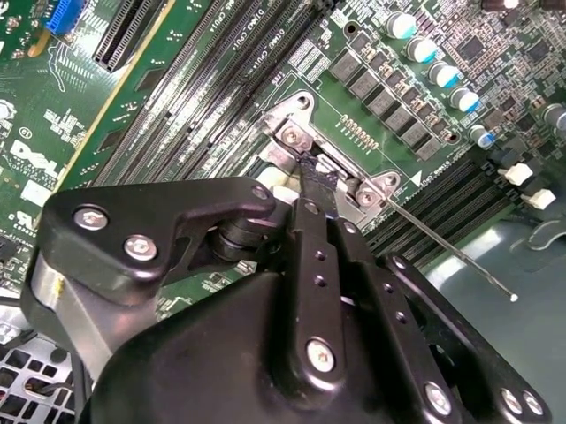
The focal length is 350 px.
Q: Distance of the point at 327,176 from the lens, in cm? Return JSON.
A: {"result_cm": 15.5}
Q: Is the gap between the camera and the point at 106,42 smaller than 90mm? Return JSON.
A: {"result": false}
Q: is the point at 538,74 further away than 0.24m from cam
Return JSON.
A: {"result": false}
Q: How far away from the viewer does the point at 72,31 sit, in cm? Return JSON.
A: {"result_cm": 12.9}
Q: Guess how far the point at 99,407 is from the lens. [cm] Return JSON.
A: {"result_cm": 4.9}
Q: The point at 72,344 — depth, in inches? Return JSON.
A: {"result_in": 2.9}
